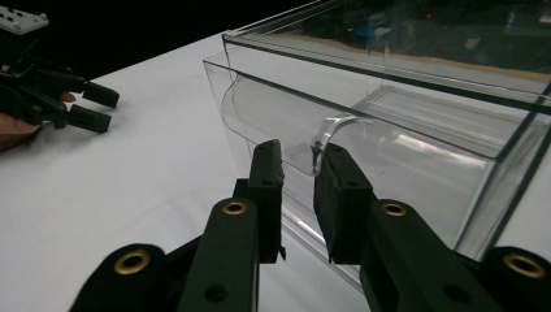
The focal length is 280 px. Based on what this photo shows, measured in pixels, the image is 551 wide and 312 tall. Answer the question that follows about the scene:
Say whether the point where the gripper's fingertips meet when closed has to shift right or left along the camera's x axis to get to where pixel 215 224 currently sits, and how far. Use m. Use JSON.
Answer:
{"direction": "left", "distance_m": 0.023}

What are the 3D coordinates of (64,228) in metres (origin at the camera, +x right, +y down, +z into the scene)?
(-0.167, 0.057, 0.222)

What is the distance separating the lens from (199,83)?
1.354 feet

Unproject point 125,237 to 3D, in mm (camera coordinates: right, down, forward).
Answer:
(-109, 59, 206)

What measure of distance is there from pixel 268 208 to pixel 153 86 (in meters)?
0.416

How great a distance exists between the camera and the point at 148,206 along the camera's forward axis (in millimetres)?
228

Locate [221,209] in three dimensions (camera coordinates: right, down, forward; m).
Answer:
(-0.013, 0.014, 0.072)

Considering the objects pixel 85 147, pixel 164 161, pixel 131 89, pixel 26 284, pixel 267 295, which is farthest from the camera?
pixel 131 89

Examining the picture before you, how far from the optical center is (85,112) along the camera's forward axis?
31.0 cm

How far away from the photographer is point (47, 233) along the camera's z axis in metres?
0.220

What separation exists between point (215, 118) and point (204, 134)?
0.103ft

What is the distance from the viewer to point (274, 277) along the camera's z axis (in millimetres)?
165

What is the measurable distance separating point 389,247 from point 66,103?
0.452 m

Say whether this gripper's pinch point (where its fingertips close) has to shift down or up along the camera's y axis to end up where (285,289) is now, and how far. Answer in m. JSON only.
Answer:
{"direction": "down", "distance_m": 0.067}

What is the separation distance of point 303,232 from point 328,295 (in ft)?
0.143

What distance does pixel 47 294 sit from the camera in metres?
0.179

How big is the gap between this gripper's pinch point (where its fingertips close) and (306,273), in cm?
8.0

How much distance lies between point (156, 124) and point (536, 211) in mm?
352

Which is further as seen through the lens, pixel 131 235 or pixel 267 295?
pixel 131 235

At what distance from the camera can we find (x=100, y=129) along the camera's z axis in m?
0.326

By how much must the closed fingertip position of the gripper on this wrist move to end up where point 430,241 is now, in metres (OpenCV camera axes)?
(0.025, 0.010, -0.051)

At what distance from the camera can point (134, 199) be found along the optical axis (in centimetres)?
23.6

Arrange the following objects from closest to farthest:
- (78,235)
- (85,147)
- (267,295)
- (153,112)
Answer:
(267,295), (78,235), (85,147), (153,112)

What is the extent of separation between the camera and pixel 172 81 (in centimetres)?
43.8

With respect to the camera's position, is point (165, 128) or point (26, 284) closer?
point (26, 284)

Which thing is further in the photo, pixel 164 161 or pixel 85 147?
pixel 85 147

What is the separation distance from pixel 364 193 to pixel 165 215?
182 millimetres
